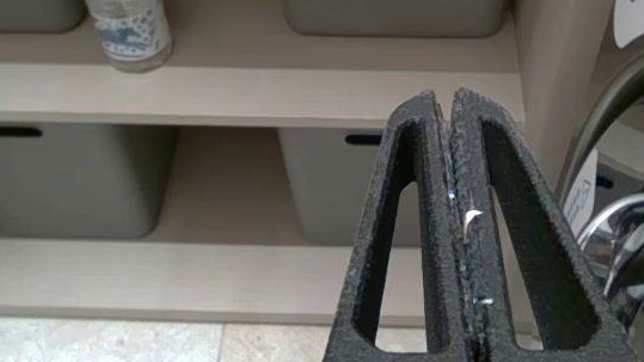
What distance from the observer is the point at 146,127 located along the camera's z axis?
110.3cm

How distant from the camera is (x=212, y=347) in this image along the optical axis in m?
1.128

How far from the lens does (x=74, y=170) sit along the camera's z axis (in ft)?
3.414

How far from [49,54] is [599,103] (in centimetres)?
59.9

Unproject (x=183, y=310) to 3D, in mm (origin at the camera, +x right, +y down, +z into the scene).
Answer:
(-194, 182, 1128)

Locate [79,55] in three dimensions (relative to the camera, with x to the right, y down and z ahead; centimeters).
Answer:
(-25.8, -13.5, 84.5)

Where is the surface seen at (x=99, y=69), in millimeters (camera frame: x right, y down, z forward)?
(-233, -118, 832)

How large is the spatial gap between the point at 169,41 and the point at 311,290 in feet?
1.481

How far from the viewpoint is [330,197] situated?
105.4 cm

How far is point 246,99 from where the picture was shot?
79.8 centimetres

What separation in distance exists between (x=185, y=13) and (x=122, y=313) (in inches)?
18.83

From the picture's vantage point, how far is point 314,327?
113.2 centimetres

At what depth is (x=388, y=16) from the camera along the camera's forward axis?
79.8 cm

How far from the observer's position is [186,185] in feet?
4.088

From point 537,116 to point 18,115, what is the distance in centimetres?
51.7

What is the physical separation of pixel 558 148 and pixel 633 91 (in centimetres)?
27.7

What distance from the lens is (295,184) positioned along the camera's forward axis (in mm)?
1044

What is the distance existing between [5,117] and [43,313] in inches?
17.11
